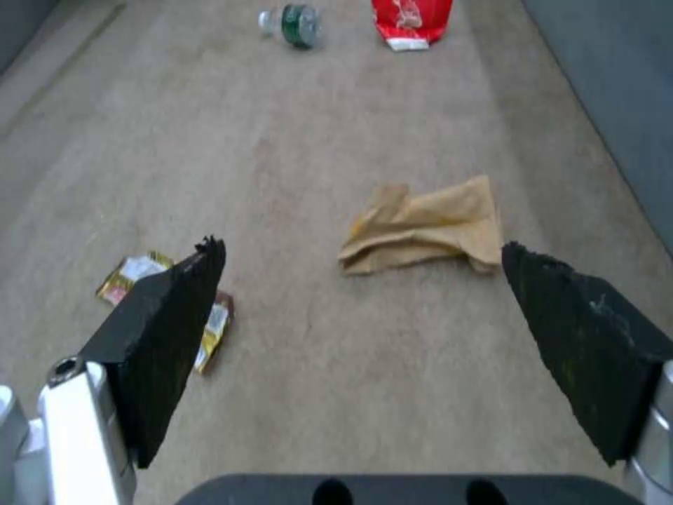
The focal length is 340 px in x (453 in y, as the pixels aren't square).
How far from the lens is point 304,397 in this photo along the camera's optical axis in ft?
1.107

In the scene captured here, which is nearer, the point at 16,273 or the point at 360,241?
the point at 360,241

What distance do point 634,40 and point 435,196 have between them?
0.924 feet

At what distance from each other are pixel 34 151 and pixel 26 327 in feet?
1.189

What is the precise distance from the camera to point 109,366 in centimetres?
6.1

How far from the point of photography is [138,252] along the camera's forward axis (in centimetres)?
47.2

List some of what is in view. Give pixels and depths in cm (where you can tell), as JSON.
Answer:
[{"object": "crumpled brown paper", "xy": [423, 224], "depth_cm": 38.1}, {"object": "red-and-white carton", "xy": [409, 21], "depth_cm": 66.7}, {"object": "gold-yellow wrapper", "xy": [134, 271]}, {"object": "green label", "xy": [294, 21], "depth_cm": 69.4}]

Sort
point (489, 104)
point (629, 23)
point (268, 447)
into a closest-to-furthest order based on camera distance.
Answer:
1. point (268, 447)
2. point (629, 23)
3. point (489, 104)

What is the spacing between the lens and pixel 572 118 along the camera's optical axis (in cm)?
51.1

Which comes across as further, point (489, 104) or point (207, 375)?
point (489, 104)

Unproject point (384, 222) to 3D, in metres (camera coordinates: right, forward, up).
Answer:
(0.052, 0.378, 0.026)

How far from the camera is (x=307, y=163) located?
0.530m

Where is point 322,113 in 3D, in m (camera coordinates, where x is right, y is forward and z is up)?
(-0.027, 0.597, 0.185)

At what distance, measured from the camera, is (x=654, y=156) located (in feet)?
1.252

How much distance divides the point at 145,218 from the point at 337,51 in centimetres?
44.9

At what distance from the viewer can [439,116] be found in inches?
21.80

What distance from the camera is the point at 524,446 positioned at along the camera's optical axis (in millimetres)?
292

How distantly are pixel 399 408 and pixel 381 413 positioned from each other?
0.017 m
